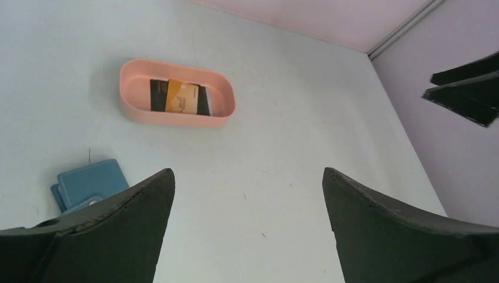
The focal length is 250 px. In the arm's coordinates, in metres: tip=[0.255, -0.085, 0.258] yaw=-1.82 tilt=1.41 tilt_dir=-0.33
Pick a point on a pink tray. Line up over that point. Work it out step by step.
Pink tray: at (140, 70)
Spot straight below the gripper: (165, 236)
Offset right in the picture ≈ -0.085 m
Offset up in the picture ≈ 0.255 m
Picture right, in the arm's axes = (cos(yaw), sin(yaw)) = (cos(-1.82), sin(-1.82)) = (-0.247, -0.969)
Picture up, in the arm's axes = (-sin(yaw), cos(yaw)) = (0.969, -0.247)
Move = offset right × picture right + offset up × picture up = -0.085 × (-0.247, -0.969) + 0.255 × (0.969, -0.247) = (0.268, 0.019) m
Target = tip + move = (0.255, -0.085) + (0.268, 0.019) = (0.523, -0.066) m
Distance to move = √(0.268² + 0.019²) = 0.269 m
Lined up to begin with (within 0.02 m)? 0.269 ≥ 0.02, so no
